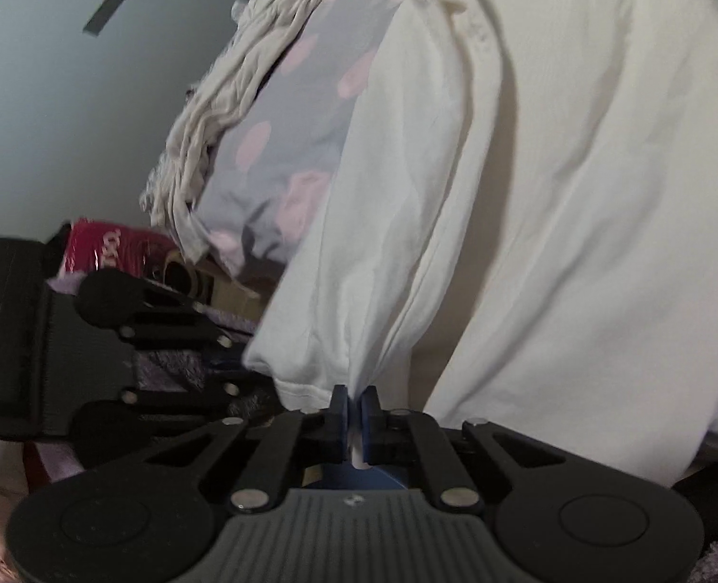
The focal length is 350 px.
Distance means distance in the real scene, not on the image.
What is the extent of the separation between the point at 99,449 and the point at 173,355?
6.9cm

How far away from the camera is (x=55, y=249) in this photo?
3.304ft

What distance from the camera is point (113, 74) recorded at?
3.636 feet

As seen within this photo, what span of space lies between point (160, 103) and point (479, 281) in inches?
68.24

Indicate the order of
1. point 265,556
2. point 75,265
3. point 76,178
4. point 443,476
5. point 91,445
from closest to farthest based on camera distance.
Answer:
point 265,556 < point 443,476 < point 91,445 < point 75,265 < point 76,178

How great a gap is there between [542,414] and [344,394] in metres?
0.10

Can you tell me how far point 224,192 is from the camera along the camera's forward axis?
0.44 m

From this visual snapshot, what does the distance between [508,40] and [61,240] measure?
1.51 m

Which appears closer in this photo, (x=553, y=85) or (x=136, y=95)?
(x=553, y=85)

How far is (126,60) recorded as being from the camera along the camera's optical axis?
3.673 feet

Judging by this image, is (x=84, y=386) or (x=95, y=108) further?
(x=95, y=108)

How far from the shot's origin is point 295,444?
0.08m

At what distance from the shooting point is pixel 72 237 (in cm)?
100.9

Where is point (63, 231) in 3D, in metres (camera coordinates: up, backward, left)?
(0.258, -1.042, 1.160)

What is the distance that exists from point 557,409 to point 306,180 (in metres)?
0.27

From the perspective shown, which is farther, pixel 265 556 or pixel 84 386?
pixel 84 386

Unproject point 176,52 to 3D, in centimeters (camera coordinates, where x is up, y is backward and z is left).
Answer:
(115.6, -126.0, 85.8)

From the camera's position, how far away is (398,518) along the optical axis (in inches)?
1.98

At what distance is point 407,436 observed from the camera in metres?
0.09

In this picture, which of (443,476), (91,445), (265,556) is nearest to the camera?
(265,556)

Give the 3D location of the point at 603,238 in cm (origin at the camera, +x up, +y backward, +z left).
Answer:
(2.6, -13.7, -11.3)

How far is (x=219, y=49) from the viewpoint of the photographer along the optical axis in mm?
1388

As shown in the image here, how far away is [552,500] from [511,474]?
0.036 feet
